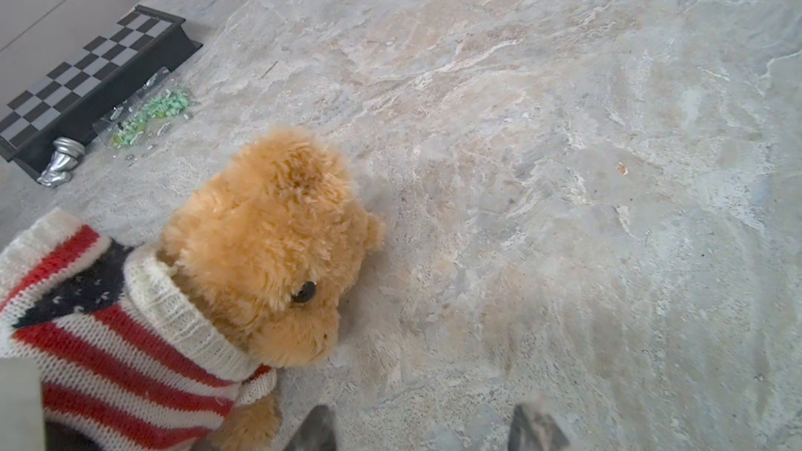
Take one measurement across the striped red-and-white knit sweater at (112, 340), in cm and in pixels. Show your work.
True span ≈ 12.2 cm
Edges: (19, 235), (199, 438)
Apparent span = √((199 - 19)² + (438 - 235)²) = 271 px
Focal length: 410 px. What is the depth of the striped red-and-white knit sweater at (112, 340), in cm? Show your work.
Depth = focal length · true span / apparent span = 410 · 12.2 / 271 = 18.5 cm
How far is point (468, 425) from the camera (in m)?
0.246
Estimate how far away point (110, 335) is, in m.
0.178
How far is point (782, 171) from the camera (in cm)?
29.1
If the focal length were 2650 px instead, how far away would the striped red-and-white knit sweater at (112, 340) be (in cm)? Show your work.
Depth = focal length · true span / apparent span = 2650 · 12.2 / 271 = 119.3 cm
